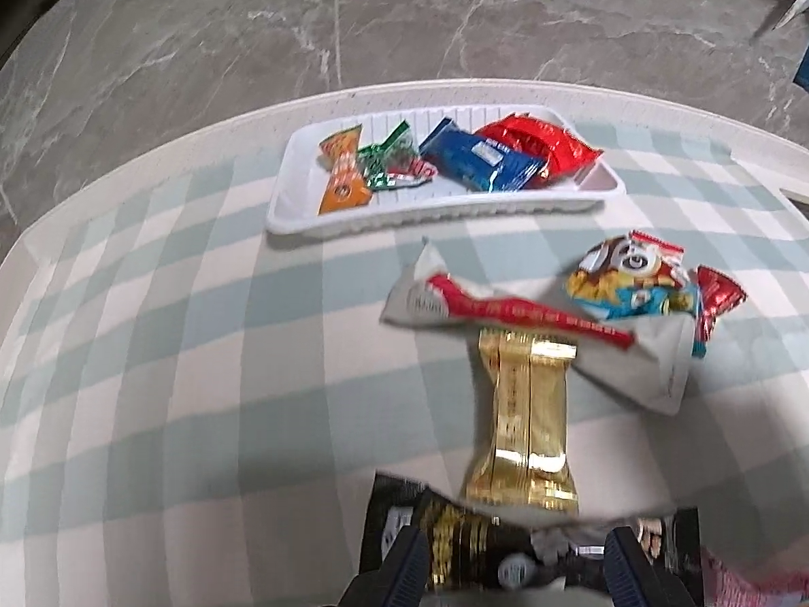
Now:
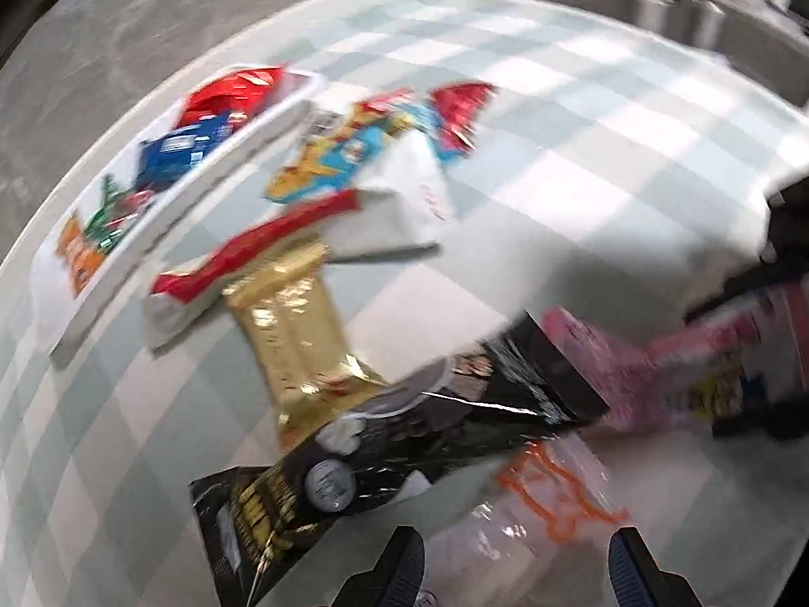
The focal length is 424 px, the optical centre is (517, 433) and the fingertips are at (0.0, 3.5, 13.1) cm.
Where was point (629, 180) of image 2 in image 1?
[797, 437]
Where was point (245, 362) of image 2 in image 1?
[468, 394]
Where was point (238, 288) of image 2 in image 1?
[496, 337]
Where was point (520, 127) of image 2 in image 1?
[746, 343]
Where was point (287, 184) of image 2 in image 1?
[583, 288]
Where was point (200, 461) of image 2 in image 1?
[383, 440]
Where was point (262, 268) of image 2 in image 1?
[526, 337]
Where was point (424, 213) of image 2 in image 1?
[663, 386]
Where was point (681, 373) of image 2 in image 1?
[781, 606]
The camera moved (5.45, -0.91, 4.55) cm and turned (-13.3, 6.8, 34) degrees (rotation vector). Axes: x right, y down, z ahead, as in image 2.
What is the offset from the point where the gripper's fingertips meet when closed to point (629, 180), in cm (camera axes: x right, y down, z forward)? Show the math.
Match in image 1: (797, 437)
Lens distortion: too large to triangulate
Estimated depth ~ 20.6 cm
Right of the camera ~ 6.4 cm
Down from the camera ~ -14.5 cm
Offset = (right, down, depth) - fingertips = (6.4, -14.5, 20.6) - (0.0, 3.5, 13.1) = (6.4, -18.0, 7.5) cm
Between the fingers? no
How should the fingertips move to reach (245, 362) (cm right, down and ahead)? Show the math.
Match in image 1: (468, 394)
Lens distortion: too large to triangulate
Estimated depth ~ 16.8 cm
Right of the camera ~ -12.8 cm
Down from the camera ~ -3.3 cm
Offset = (right, down, depth) - fingertips = (-12.8, -3.3, 16.8) - (0.0, 3.5, 13.1) = (-12.8, -6.8, 3.7) cm
Between the fingers? no
